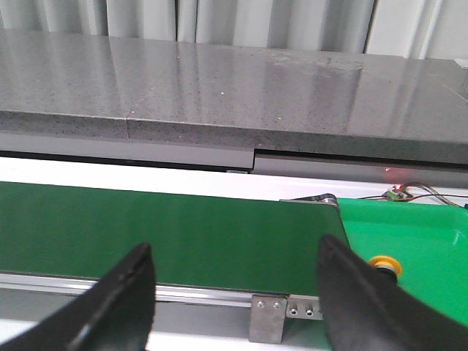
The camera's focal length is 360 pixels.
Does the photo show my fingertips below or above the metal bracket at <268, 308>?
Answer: above
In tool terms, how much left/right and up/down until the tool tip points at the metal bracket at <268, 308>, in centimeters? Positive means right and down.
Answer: [+3.2, +18.4]
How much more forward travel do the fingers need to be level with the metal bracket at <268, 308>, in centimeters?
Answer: 18.6
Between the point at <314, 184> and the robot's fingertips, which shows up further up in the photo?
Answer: the point at <314, 184>
